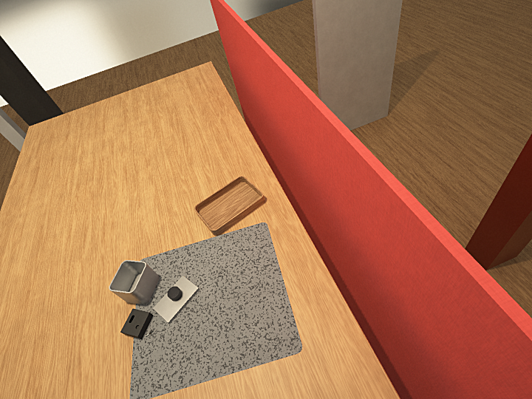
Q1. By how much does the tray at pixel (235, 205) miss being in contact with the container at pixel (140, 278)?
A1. 20.0 cm.

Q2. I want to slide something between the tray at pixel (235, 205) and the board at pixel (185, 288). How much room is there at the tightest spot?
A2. 15.4 cm.

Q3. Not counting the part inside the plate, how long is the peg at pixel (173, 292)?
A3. 2.0 cm.

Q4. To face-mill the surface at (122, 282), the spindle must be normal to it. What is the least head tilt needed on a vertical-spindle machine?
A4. 90°.

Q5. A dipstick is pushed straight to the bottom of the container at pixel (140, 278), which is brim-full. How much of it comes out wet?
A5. 7.6 cm.

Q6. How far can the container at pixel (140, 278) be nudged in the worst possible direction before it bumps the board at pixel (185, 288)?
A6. 3.2 cm.

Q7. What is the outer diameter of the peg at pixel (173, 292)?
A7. 3.5 cm.

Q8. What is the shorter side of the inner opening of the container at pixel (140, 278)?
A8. 7.6 cm.

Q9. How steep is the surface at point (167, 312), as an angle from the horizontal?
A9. 0°.

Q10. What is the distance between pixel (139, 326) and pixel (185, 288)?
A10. 14.5 cm.

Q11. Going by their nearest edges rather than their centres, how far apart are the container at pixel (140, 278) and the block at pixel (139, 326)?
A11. 2.0 cm.

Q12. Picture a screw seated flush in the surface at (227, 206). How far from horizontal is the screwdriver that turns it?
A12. 90°.

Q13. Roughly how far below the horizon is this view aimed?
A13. 49°.

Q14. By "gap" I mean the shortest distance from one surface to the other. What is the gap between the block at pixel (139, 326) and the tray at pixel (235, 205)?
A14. 28.1 cm.

